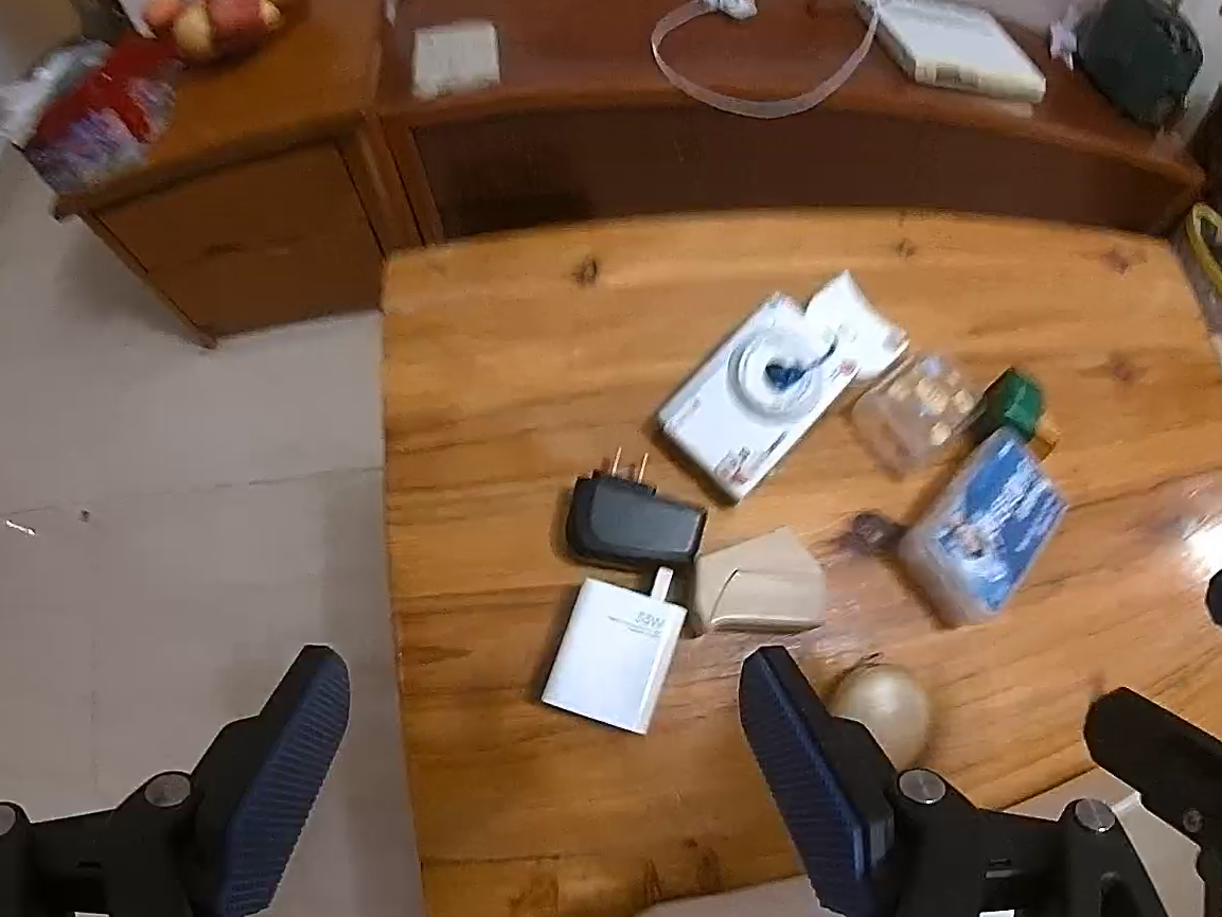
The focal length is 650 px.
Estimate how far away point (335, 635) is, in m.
0.932
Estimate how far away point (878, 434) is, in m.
0.291
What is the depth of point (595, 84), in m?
0.780
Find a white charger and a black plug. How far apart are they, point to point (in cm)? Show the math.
White charger: pixel (617, 650), depth ≈ 25.3 cm
Black plug: pixel (629, 526), depth ≈ 27.1 cm
Difference in the image plane ≈ 4.9 cm
Depth difference = 27.1 - 25.3 = 1.8 cm
Total distance = √(difference in the image plane² + depth difference²) = √(4.9² + 1.8²) = 5.2 cm
